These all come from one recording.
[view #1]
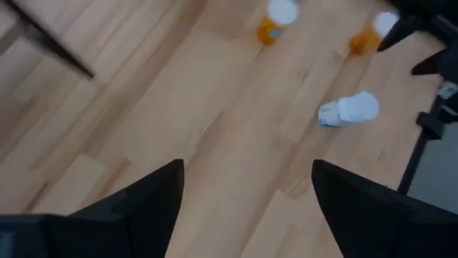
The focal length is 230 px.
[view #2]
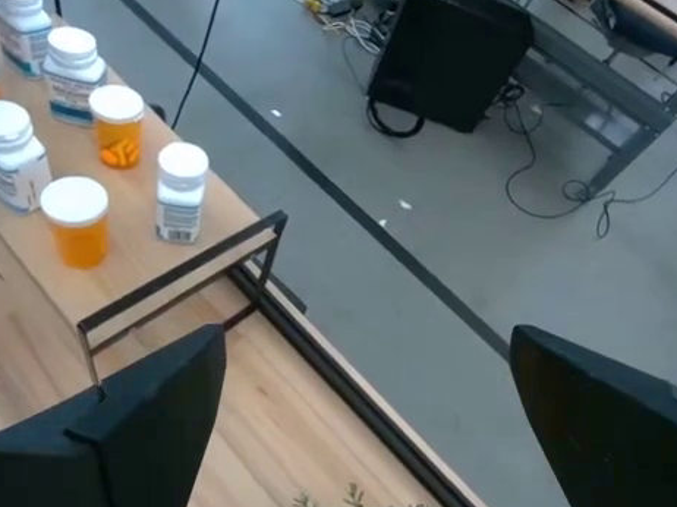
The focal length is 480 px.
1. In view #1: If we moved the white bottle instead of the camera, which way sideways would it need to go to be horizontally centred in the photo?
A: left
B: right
A
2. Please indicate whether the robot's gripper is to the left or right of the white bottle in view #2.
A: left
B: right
B
